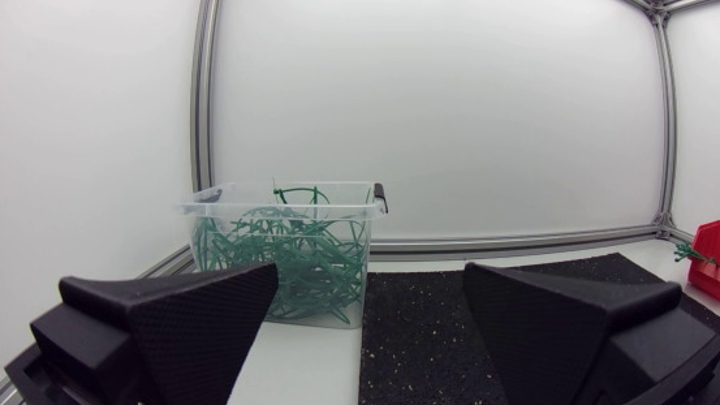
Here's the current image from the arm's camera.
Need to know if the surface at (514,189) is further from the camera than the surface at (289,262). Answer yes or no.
Yes.
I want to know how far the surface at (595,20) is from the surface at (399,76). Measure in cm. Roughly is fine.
62 centimetres.
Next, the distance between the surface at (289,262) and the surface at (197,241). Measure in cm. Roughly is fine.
14 centimetres.
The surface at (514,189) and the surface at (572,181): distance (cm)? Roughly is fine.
18 centimetres.
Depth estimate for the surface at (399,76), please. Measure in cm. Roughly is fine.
58 centimetres.
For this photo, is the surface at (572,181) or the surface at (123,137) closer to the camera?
The surface at (123,137).
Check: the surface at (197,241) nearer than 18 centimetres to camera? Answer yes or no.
No.
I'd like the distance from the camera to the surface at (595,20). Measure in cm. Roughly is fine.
50 centimetres.
